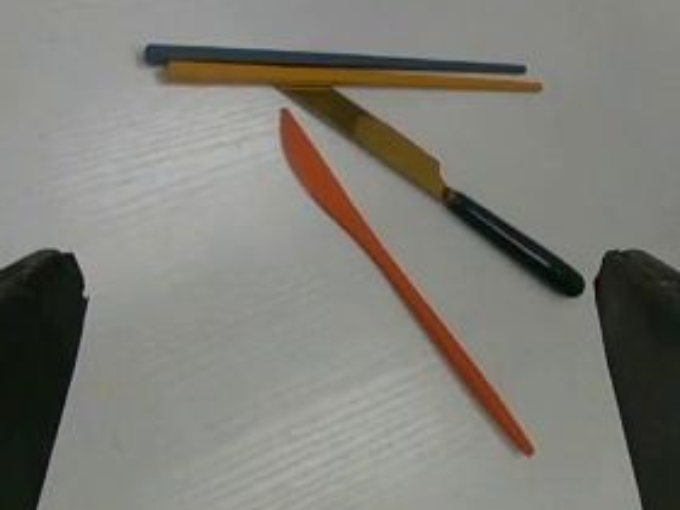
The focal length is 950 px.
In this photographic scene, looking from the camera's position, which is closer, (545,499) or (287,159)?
(287,159)

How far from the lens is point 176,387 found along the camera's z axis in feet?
1.218

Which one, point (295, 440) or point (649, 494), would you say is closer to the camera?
point (649, 494)

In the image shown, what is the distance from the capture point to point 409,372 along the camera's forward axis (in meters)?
0.416

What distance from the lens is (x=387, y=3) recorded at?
1.401ft

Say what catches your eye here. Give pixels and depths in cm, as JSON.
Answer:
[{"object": "black-handled knife", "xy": [431, 185], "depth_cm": 42.7}, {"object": "dark blue stick", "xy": [333, 57], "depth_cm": 41.0}, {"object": "orange-red knife", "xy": [399, 280], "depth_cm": 41.6}]

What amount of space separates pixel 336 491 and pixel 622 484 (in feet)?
0.500

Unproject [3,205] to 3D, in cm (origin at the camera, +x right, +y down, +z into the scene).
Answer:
(-12.2, -1.9, 34.8)

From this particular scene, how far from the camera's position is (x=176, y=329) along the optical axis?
1.223 ft

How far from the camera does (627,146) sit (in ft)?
1.588

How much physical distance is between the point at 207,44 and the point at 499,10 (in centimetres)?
15.3

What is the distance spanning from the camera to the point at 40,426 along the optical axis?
13.8 centimetres

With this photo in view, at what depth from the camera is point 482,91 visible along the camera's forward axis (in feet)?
1.460

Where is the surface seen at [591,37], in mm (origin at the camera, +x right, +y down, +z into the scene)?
(131, -113, 481)

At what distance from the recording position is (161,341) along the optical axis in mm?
370

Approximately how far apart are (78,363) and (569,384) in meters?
0.227

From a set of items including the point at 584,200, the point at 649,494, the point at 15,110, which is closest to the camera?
the point at 649,494

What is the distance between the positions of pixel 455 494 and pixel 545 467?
0.049 metres
